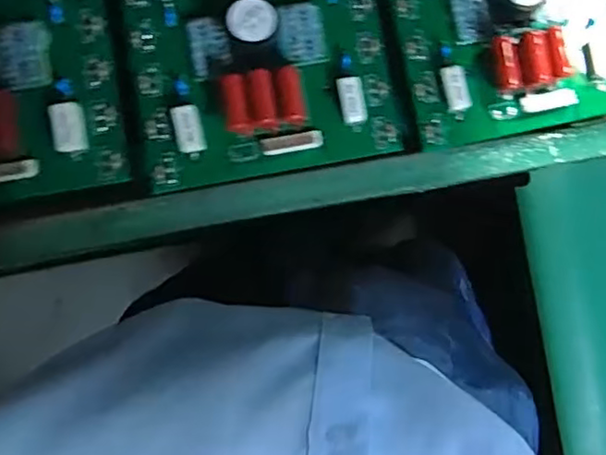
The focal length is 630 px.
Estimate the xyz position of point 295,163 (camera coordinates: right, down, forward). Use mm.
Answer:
(-3, -33, 323)

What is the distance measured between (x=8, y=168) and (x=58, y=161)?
2.1 cm

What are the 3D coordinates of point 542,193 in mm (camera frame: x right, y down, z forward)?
(274, -39, 683)

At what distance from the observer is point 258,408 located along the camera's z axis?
31.5 centimetres

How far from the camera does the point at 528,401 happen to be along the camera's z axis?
533mm

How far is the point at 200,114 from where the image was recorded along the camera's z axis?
32.3 centimetres

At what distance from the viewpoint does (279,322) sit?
0.359 meters

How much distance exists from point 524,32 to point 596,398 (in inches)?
23.23

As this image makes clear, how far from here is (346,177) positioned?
348mm

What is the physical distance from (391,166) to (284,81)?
78mm

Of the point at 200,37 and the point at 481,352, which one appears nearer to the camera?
the point at 200,37

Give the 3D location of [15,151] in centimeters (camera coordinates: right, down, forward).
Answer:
(-13.3, -3.8, 32.3)

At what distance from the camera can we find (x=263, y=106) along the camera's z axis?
307 mm

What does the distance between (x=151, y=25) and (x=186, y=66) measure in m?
0.028

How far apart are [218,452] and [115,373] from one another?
69 mm

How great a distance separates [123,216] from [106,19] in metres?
0.100

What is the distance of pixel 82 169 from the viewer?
328 millimetres

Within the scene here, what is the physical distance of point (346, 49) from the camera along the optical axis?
1.052 feet

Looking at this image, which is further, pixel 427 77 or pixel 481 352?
pixel 481 352

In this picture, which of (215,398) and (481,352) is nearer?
(215,398)

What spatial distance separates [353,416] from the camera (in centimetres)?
31.1
